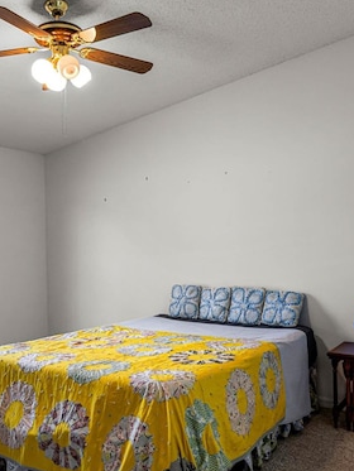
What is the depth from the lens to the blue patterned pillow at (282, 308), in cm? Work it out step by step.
Opposite edges: (262, 308), (302, 308)
Physical size across the view ≈ 31.4 cm
Size in pixels = 302 − 262 = 40 px
Focal length ≈ 450 px
Distance = focal length × physical size ÷ size in pixels = 450 × 31.4 ÷ 40 = 353.2 cm
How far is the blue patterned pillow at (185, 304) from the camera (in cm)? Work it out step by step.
Opposite edges: (185, 284), (185, 318)
Physical size across the view ≈ 31.0 cm
Size in pixels = 318 − 284 = 34 px
Distance = focal length × physical size ÷ size in pixels = 450 × 31.0 ÷ 34 = 410.3 cm
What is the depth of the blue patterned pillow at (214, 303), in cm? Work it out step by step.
Opposite edges: (220, 287), (220, 323)
Physical size across the view ≈ 31.4 cm
Size in pixels = 323 − 287 = 36 px
Distance = focal length × physical size ÷ size in pixels = 450 × 31.4 ÷ 36 = 392.5 cm
